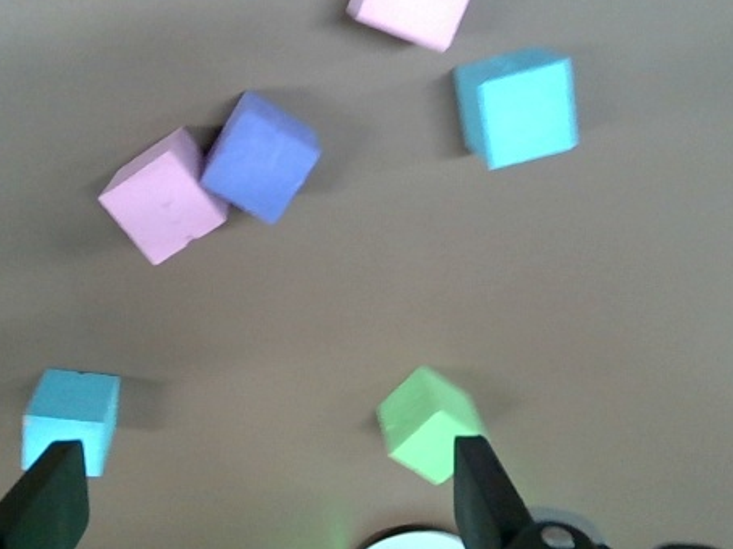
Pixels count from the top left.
Which horizontal direction in the frame leads the purple cube located at (260,155) to the light blue cube located at (514,107)?
right
Tell me: right or left, which way does the pink cube located at (160,196) have to move to be centred across the width of the photo?
right
What's the vertical direction in the image for the gripper to approach the light blue cube located at (514,107)?
up
With respect to the picture, does the pink cube located at (160,196) head down or up to reach the light blue cube located at (514,107)?
up
